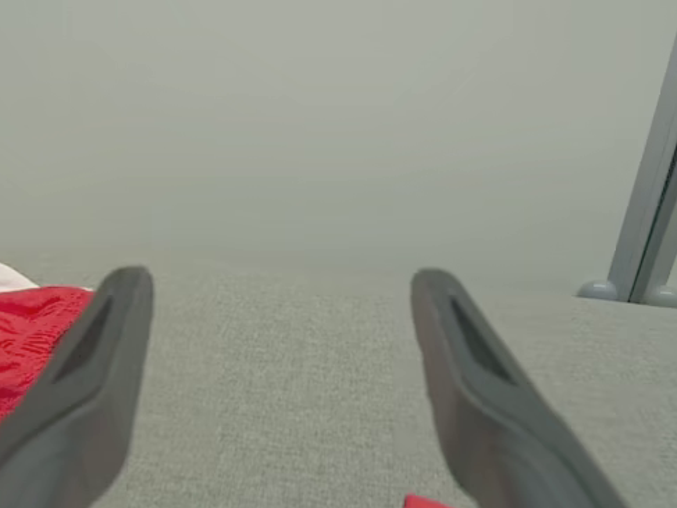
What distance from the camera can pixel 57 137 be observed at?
0.727m

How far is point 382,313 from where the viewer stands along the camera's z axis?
0.408 m

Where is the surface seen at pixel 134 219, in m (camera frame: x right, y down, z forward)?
(-0.233, -0.039, 0.762)

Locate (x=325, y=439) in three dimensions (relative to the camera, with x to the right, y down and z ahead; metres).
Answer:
(-0.006, 0.081, 0.298)

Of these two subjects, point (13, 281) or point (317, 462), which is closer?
point (317, 462)

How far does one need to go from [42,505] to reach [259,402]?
25.5 centimetres

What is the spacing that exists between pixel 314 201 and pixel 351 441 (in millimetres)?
457

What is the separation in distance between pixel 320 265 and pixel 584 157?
0.296 meters

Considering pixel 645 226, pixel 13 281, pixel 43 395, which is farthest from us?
pixel 645 226

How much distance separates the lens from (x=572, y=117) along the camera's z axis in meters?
0.672

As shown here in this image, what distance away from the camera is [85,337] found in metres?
0.087

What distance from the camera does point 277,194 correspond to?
0.732m

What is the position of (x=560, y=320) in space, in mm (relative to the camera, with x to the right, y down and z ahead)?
(135, 41, 421)

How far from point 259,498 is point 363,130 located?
486 mm

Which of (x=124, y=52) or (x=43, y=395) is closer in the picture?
(x=43, y=395)

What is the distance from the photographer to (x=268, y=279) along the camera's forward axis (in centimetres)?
44.1

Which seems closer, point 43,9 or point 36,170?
point 43,9

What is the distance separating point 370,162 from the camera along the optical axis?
0.707 metres

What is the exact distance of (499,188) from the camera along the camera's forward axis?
70.7 centimetres

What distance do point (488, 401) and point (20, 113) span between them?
29.79 inches

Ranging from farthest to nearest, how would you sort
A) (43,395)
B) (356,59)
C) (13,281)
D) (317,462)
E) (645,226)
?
(645,226), (356,59), (13,281), (317,462), (43,395)

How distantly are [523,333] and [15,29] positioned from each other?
59.2 cm

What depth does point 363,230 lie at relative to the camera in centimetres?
74.2
